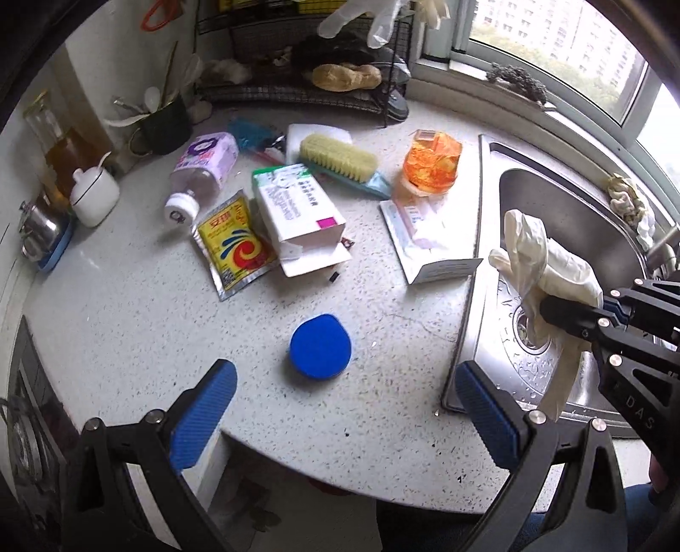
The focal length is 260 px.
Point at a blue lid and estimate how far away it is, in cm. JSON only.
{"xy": [319, 344], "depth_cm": 17.6}
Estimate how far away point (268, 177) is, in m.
0.23
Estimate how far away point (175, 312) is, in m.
0.21
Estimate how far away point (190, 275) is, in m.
0.22
